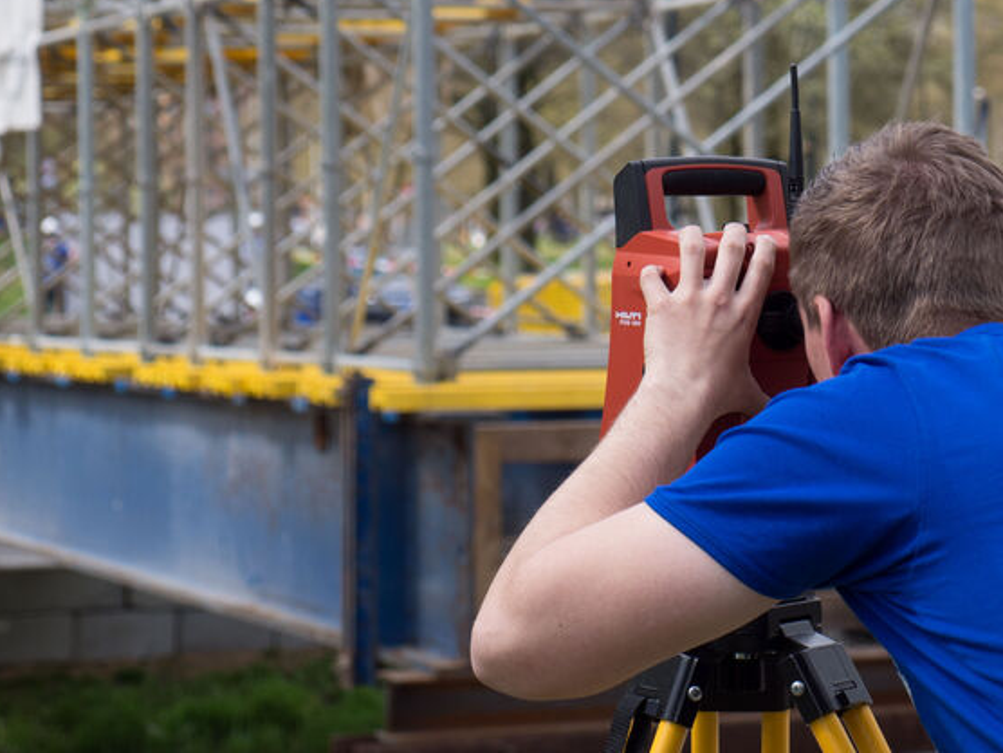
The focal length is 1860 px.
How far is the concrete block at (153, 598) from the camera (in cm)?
1201.6
